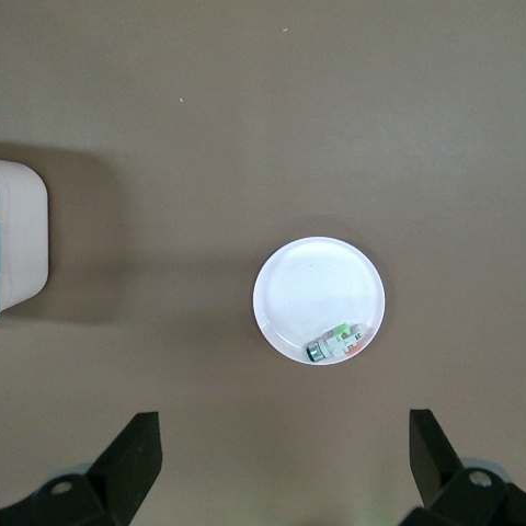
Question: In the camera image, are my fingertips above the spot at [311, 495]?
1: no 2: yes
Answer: 2

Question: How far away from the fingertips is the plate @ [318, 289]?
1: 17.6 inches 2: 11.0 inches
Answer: 1

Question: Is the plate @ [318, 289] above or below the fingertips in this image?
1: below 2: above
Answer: 2

